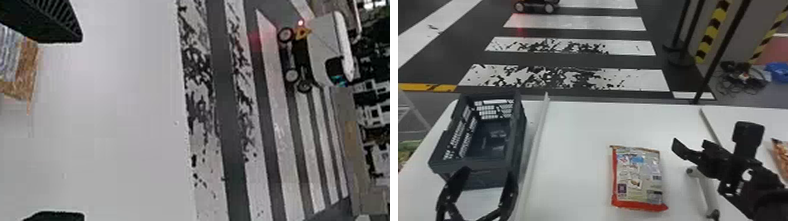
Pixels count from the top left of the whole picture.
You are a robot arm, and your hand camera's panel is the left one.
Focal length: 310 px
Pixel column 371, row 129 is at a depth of 8.53m.
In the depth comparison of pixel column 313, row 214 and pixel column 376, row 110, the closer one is pixel column 313, row 214.
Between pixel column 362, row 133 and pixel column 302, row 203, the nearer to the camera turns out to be pixel column 302, row 203.
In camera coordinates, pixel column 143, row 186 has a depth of 0.40m.
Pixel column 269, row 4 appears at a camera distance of 3.71m.
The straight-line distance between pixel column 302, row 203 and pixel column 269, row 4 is 2.32m.
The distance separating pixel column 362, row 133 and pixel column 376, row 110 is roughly 0.88m.
